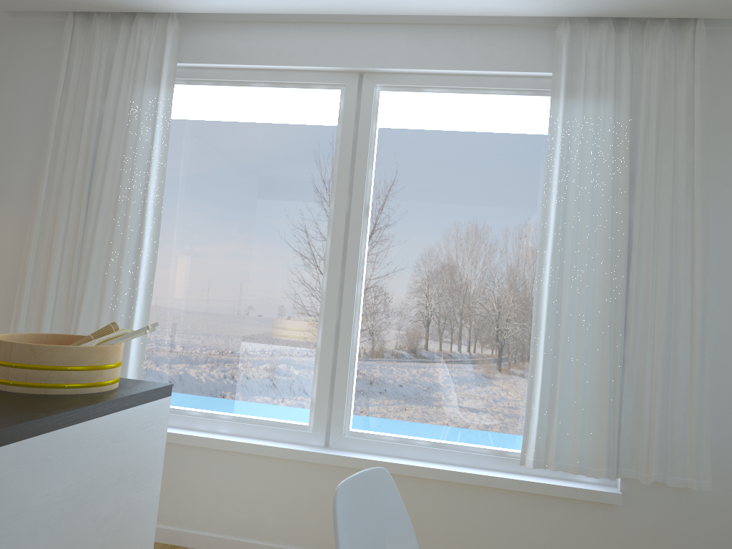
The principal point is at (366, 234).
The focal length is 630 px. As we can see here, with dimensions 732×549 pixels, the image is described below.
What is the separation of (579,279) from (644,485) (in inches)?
37.3

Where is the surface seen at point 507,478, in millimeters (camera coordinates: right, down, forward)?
(642, 1104, 2863)

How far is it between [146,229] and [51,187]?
0.62m

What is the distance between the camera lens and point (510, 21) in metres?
3.13

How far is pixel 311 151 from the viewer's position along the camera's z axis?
131 inches

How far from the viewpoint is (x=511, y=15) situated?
3.04 meters

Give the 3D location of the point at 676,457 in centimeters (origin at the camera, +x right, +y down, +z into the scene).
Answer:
(134, 96, 272)

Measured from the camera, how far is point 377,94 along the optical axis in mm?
3296

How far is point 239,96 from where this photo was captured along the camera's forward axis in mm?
3441

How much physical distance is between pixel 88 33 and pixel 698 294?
337cm

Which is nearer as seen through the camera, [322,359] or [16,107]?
[322,359]

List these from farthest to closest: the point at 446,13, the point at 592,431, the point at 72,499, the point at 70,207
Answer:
the point at 70,207 → the point at 446,13 → the point at 592,431 → the point at 72,499

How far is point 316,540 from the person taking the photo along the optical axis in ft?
9.91

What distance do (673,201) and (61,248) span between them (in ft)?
9.98

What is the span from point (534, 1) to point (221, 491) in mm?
2771

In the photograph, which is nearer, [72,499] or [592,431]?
[72,499]

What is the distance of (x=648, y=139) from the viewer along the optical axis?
291cm

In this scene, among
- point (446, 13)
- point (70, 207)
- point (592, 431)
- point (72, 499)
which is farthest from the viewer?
point (70, 207)

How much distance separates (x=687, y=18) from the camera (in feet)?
9.71

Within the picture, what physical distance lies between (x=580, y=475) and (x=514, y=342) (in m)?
0.66

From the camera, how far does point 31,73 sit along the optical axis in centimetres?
357

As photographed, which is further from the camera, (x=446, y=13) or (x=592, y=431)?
(x=446, y=13)

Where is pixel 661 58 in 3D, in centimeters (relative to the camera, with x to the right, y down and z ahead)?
(137, -81, 293)
